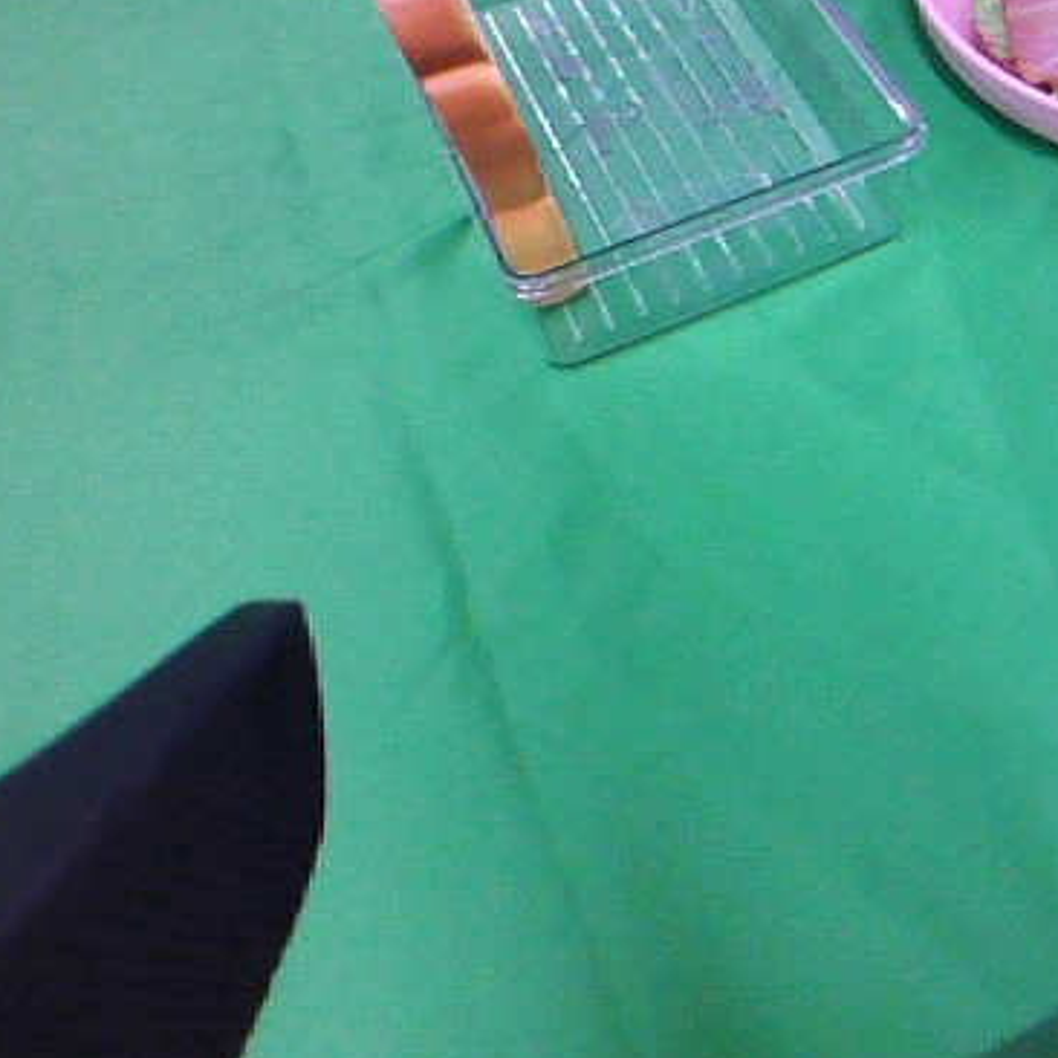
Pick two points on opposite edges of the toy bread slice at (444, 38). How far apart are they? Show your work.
Real span: about 2.0 cm
Opposite edges: (406, 56), (476, 23)
Span in pixels = sqrt((476 - 406)^2 + (56 - 23)^2) = 77 px
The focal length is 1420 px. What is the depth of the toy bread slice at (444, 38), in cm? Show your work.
Distance = focal length * real span / span in pixels = 1420 * 2.0 / 77 = 36.9 cm
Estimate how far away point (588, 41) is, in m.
0.528
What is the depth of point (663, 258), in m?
0.434
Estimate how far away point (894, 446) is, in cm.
41.2
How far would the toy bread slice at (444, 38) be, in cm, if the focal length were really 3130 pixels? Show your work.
Distance = focal length * real span / span in pixels = 3130 * 2.0 / 77 = 81.3 cm
